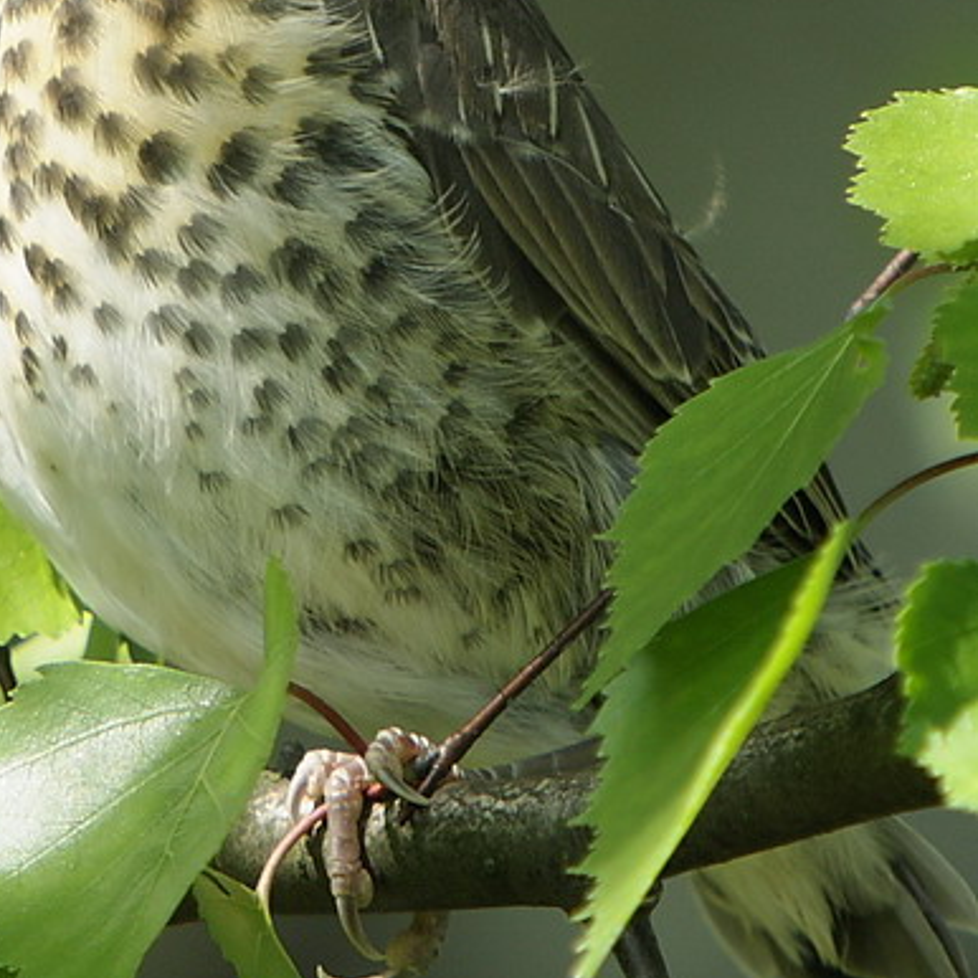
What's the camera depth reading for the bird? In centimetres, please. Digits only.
35.9

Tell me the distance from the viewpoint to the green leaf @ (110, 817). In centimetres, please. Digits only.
28.9

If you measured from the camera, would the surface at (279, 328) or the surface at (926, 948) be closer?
surface at (279, 328)

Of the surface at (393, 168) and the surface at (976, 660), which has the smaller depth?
surface at (976, 660)

